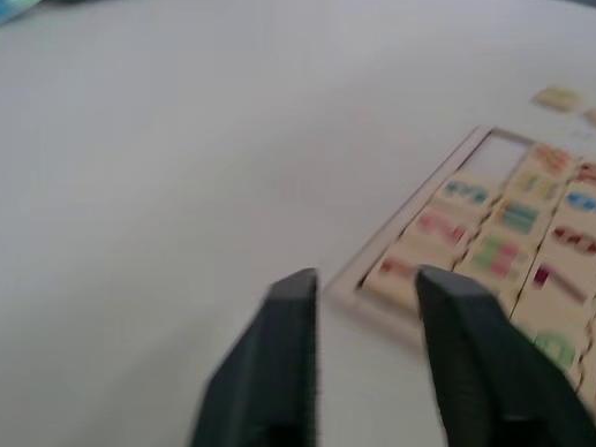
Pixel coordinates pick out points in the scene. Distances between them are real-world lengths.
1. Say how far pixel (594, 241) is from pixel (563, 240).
The distance is about 1.6 centimetres.
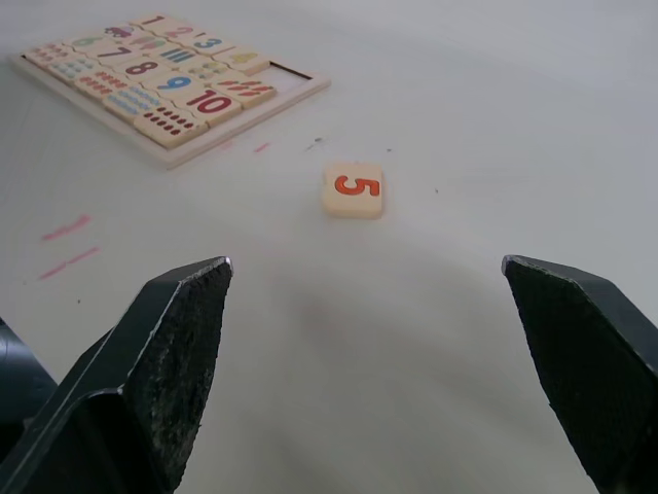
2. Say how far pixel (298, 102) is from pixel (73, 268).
The distance is about 15.9 centimetres.
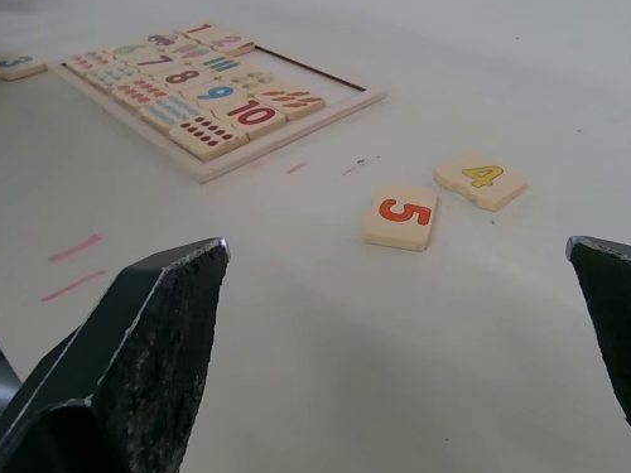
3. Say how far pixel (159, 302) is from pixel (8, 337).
The distance is about 12.7 centimetres.
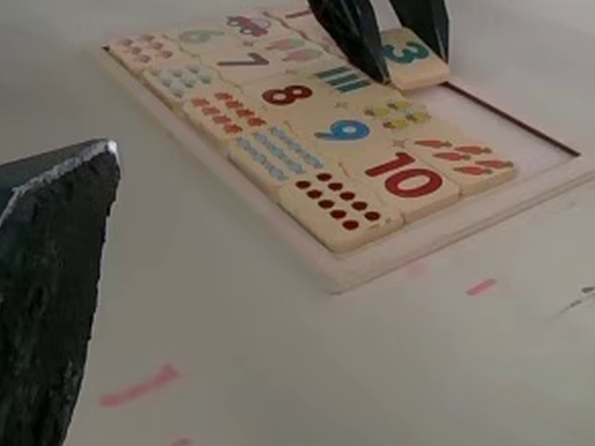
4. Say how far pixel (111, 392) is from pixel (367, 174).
The distance is about 11.6 centimetres.
